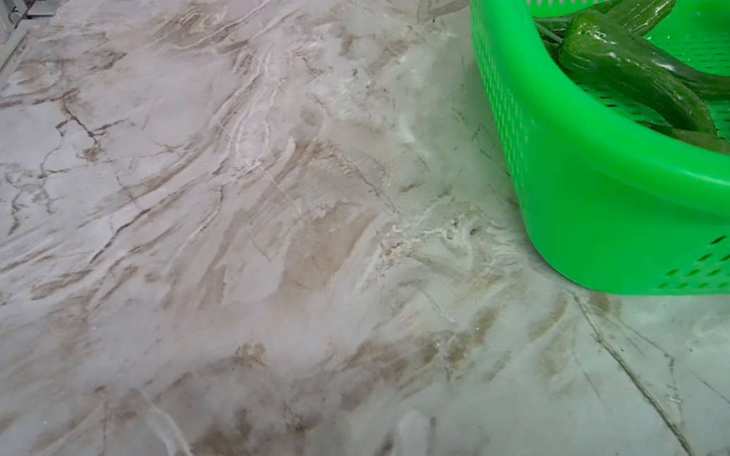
Which lies at a shorter distance from the camera: the point at (446, 5) or the point at (309, 122)?
The point at (309, 122).
I'd like to know the distance between the point at (328, 60) and the point at (47, 320). A rough figure will do.
Roughly 22 centimetres.
Determine whether the point at (328, 60) is located at a distance greater than 20 centimetres from the camera.
Yes.
What distance is the point at (551, 85) from the camera at? A rough figure will do.
Roughly 14 centimetres.
In this image, is the point at (181, 206) over 40 centimetres away from the camera?
No.
What's the z-distance of the point at (47, 320) from the camera? A rough figure will do.
Roughly 20 centimetres.
Let me know the depth of the point at (377, 8). A rough figure will do.
Roughly 36 centimetres.
How far is the point at (377, 8) from the point at (551, 85)? A rough figure will do.
Roughly 25 centimetres.
